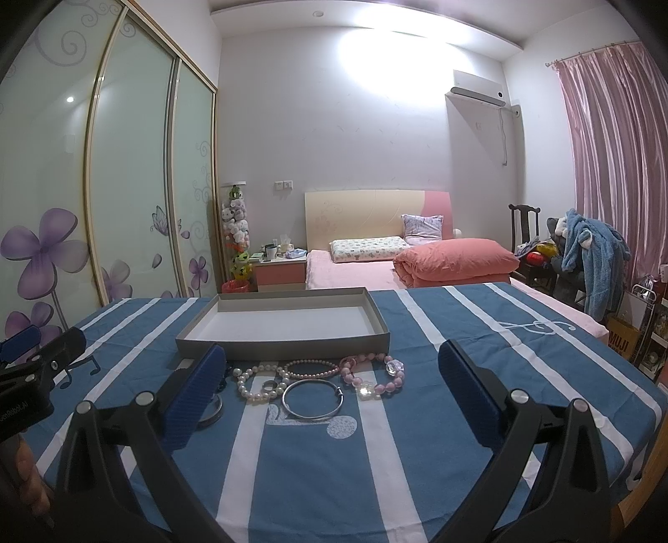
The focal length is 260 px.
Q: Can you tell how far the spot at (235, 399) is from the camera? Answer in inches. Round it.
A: The spot at (235, 399) sits about 11 inches away.
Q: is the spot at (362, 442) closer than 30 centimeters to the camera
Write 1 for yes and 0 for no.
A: 1
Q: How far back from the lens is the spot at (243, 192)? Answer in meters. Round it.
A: Close to 2.35 meters.
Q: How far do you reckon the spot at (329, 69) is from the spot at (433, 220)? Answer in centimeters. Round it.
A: I get 193 centimeters.
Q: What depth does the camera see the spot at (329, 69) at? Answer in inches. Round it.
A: Around 81 inches.
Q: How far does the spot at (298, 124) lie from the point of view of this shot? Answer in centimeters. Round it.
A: Maybe 222 centimeters.
